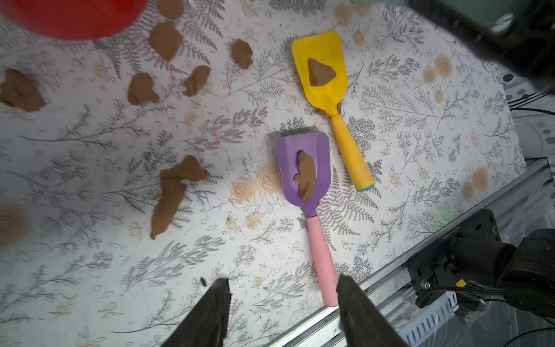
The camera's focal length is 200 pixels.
Does the red bucket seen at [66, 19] lie closer than 500 millimetres to the tips of the claw?
Answer: yes
What is the forward (approach-axis) distance from the jaw tips to the yellow-bladed hand trowel seen at [321, 47] in millimeters?
Answer: 244 millimetres
How far is the purple hand trowel seen at [313, 142] in front of your fingers, counting only the gripper's forward direction in millimeters?
Answer: 182 millimetres
How far above or below the gripper's pointing line is the purple hand trowel seen at [313, 142] in the wrist camera image in millimeters?
Answer: up by 7 millimetres
Before approaching the yellow-bladed hand trowel seen at [321, 47], how far must I move horizontally and vertically to be lined up in millimeters?
Answer: right by 54 millimetres, up by 112 millimetres
quick check: the purple hand trowel seen at [313, 142] left or right of the tool tip
Answer: right
